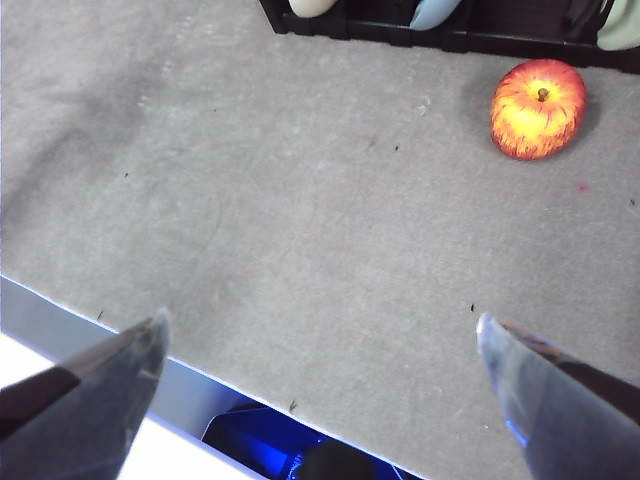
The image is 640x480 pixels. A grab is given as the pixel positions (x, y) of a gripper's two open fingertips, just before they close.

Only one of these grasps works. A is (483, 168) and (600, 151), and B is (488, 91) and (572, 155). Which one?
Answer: B

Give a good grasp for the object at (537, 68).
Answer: [[478, 110], [596, 123]]

